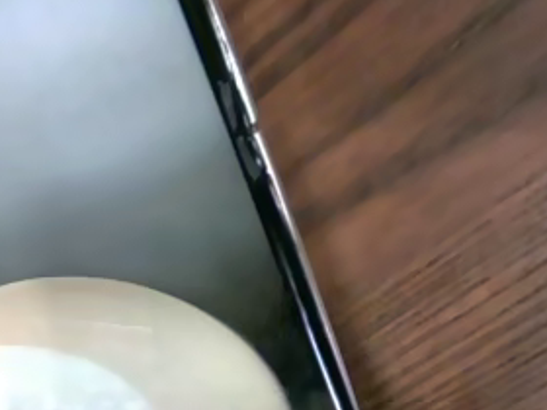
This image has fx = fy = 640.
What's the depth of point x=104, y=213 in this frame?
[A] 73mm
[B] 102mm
[A]
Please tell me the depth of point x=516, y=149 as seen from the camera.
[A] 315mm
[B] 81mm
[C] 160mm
[B]
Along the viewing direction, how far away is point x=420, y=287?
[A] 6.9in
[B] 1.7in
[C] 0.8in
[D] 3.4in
[D]
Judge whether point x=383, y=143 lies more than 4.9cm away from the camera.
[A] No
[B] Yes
[B]
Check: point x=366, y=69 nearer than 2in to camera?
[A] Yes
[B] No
[B]
